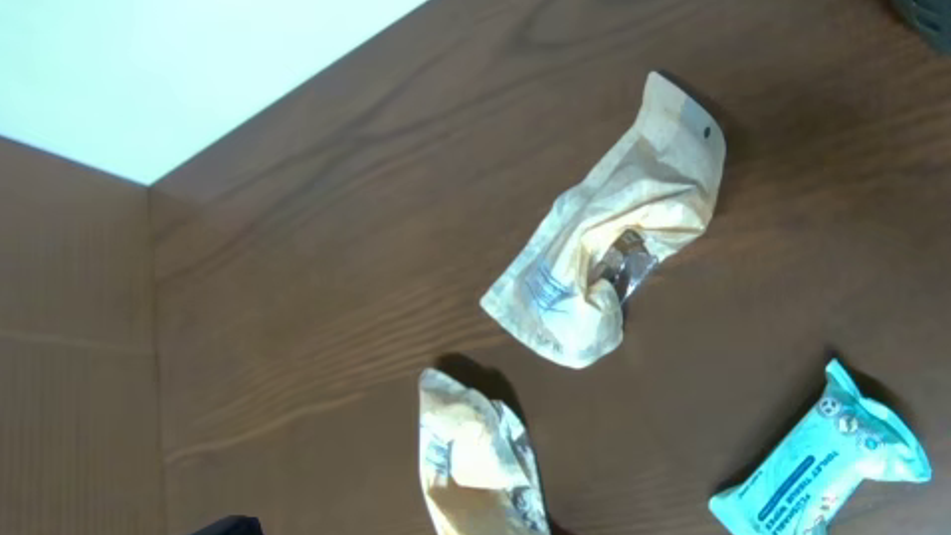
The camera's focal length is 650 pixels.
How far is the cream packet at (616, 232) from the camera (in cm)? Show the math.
Real size ≈ 20.4 cm
Edges: (531, 346), (705, 114)
Size in the image = √((705 - 531)² + (346 - 114)²) = 290 px
Distance from the camera = focal length × real size / size in the image = 650 × 20.4 / 290 = 45.7 cm
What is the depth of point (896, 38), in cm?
42.3
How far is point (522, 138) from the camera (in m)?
0.55
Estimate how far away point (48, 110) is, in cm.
64.6
